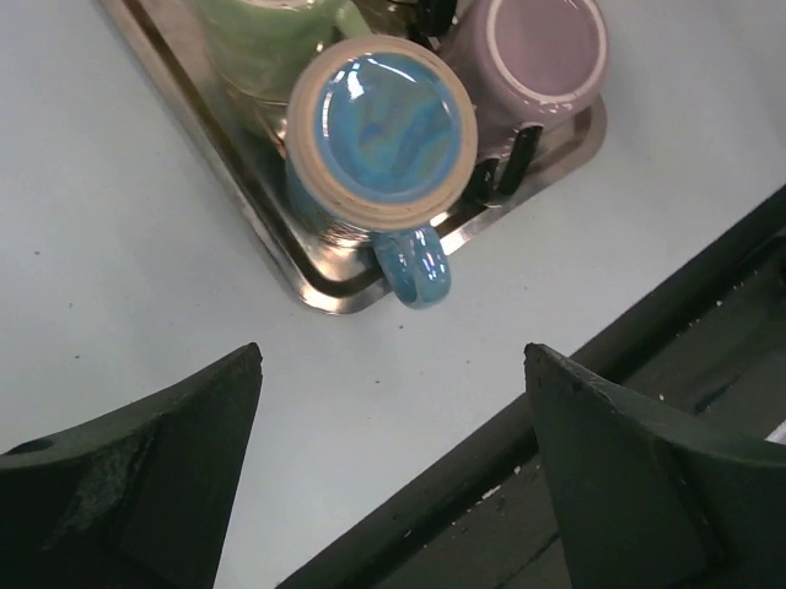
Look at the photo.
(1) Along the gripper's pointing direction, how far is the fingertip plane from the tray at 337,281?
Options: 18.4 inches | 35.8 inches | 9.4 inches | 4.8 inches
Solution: 4.8 inches
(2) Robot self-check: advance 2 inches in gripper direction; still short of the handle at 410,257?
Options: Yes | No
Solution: Yes
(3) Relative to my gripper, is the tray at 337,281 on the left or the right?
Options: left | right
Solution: left
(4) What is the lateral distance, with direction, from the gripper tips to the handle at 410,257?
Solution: Right 0.3 inches.
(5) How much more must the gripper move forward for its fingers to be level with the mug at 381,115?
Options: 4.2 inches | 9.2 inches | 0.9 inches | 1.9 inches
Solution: 4.2 inches
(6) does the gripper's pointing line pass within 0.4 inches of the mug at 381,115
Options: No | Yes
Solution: No
